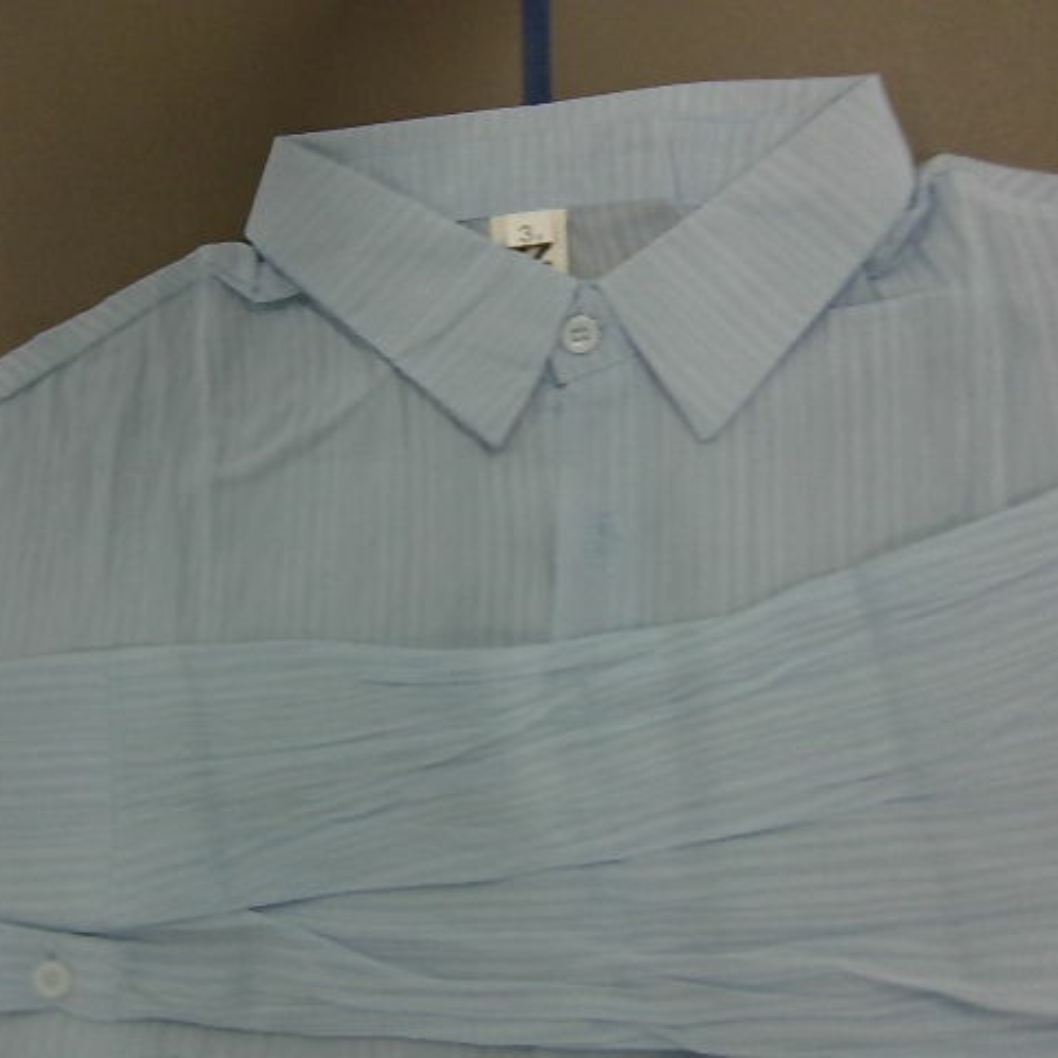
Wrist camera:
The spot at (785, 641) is zero centimetres above the work surface.
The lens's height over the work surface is thirty-two centimetres.
